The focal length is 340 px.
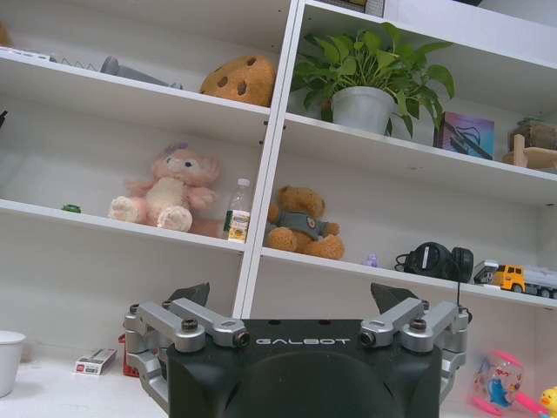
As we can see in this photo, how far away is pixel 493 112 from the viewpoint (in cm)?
121.1

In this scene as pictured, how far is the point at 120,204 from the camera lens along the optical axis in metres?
0.800

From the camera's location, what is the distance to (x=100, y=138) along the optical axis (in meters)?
1.023

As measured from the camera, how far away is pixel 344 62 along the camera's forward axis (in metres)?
0.817

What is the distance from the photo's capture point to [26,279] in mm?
936

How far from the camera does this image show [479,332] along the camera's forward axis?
1082mm

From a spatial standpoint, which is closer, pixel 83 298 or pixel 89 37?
pixel 83 298

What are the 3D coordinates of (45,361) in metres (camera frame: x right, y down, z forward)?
(-0.534, 0.350, 0.786)

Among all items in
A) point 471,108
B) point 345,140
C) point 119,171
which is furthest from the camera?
point 471,108

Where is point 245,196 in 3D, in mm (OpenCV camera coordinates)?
(-78, -41, 917)

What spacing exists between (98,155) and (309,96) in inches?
25.62

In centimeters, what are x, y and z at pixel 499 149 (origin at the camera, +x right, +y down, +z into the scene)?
(78.3, -21.8, 118.0)

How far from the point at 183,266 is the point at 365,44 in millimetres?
792

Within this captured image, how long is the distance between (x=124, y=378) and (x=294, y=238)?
50.7cm

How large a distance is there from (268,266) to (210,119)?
1.496 ft

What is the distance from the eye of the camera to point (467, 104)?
47.26 inches

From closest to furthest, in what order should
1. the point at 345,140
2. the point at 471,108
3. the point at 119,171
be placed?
the point at 345,140
the point at 119,171
the point at 471,108

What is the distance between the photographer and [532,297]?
0.865m

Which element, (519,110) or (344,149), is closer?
(344,149)

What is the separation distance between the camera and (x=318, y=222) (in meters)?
0.984

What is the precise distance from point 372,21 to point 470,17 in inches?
23.45

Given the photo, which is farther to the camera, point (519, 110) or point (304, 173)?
point (519, 110)

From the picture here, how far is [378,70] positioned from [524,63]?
47.6 centimetres
